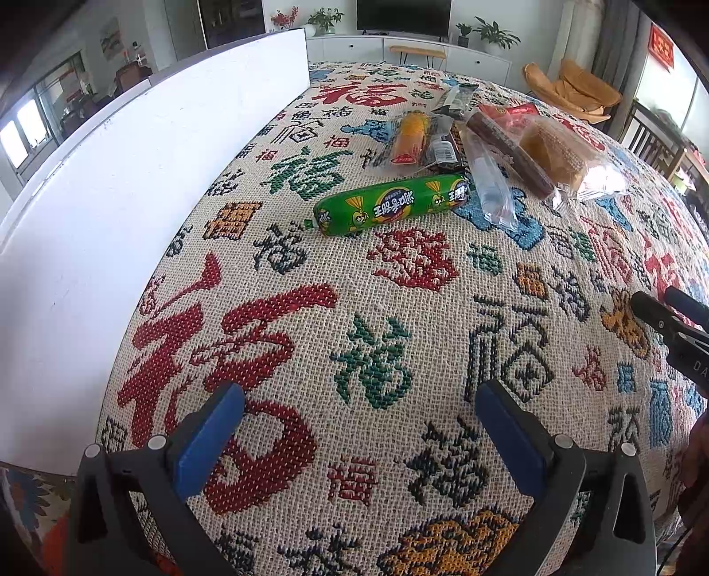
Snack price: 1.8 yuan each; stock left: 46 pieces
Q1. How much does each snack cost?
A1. Each snack costs 1.8 yuan.

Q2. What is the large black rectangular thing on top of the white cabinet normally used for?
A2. It is a television, used for watching shows and films.

Q3. From this vantage point, how far off is the orange snack pack seen at (x=410, y=138)? Give it in inches. Leave out the unit.
A3. 6.7

Q4. What depth would a depth sensor at the camera report for the bagged bread loaf seen at (x=559, y=153)? Give it in inches. Leave out the unit.
A4. 6.0

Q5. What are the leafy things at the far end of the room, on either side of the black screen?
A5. Potted plants

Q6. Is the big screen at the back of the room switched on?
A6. No, the screen is dark.

Q7. how far between the point at (x=366, y=208) and the green sausage stick seen at (x=392, y=206)
Give it in inches. Leave out the unit.
A7. 0.6

